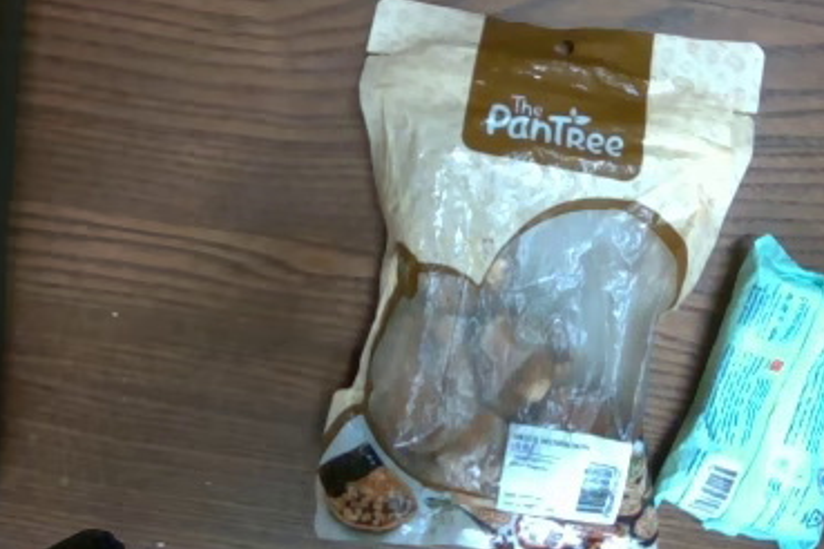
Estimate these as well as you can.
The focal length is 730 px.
(1) Is the white barcode label @ (566, 469) more than 10 cm in width?
A. No
B. Yes
Solution: A. No
(2) What's the distance from my viewpoint to the white barcode label @ (566, 469)?
A. 28.6 cm
B. 14.1 cm
Solution: A. 28.6 cm
(3) Any idea how far the snack pouch @ (561, 137) is from the white barcode label @ (566, 469)?
A. 4.2 cm
B. 7.4 cm
C. 12.9 cm
D. 22.6 cm
Solution: C. 12.9 cm
